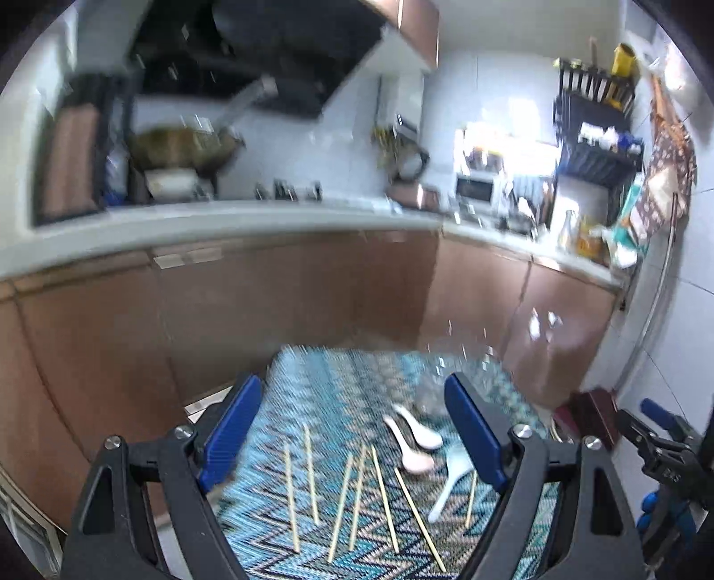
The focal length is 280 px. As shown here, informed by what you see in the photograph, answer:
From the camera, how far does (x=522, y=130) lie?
126.1 cm

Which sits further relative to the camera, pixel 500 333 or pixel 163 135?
pixel 500 333

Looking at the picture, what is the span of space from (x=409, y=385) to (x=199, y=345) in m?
0.448

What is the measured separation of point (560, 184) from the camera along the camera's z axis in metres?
1.193

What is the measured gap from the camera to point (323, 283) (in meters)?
0.693

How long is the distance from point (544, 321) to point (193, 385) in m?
1.282

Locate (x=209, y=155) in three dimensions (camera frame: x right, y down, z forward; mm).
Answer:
(-326, -330, 497)

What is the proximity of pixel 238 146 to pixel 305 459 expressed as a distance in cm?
69.6

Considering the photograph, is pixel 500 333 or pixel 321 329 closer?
pixel 321 329

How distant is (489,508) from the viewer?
0.942ft

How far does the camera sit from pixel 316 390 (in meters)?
0.535

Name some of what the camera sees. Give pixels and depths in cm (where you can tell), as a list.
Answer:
- blue zigzag tablecloth [326,383]: 56.0 cm
- dish rack [594,134]

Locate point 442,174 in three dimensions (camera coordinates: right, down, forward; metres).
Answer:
(0.603, -0.860, 1.662)

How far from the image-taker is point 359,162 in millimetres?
1454

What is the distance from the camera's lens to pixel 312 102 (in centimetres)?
94.7

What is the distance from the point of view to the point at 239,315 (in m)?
0.514

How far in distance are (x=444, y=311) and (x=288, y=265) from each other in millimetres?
940

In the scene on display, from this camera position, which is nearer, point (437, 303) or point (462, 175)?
point (437, 303)
